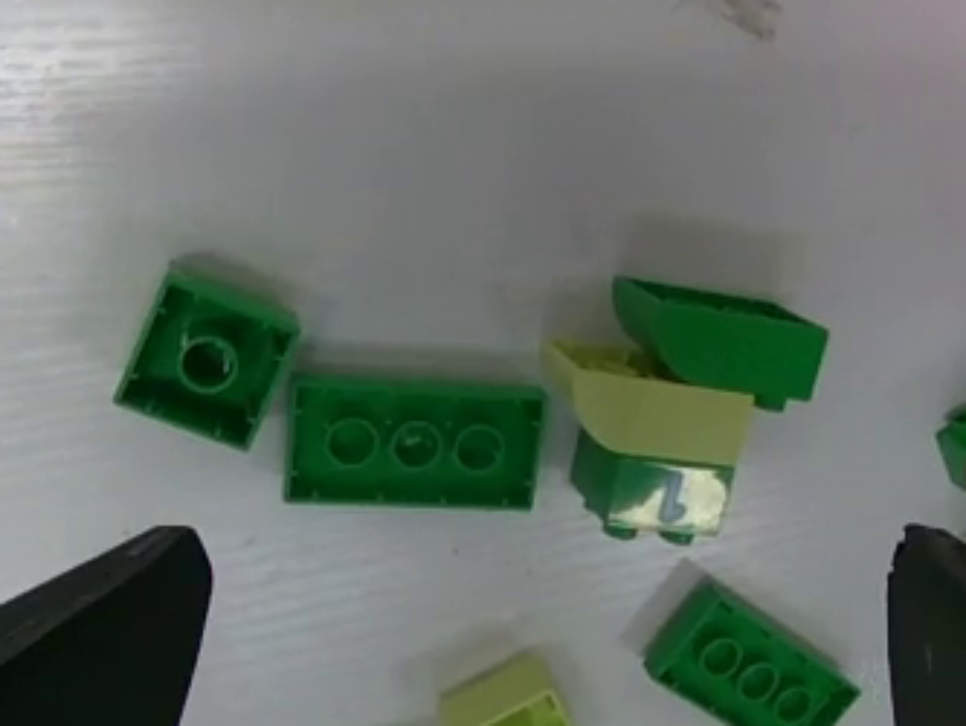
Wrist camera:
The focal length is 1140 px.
[request] Asked to hand over the right-hand one of the two as seen in the picture, which would you give, the green square brick near <213, 355> or the green curved brick near <709, 335>?
[reply] the green curved brick
[request] A puck slides from the green square brick near <213, 355> horizontally toward the right border of the image. Will it go over the image's central vertical line?
[reply] yes
[request] If air were blown at the green curved brick near <709, 335> from the photo's middle outward, which way would the green curved brick near <709, 335> be pushed, left or right?
[reply] right
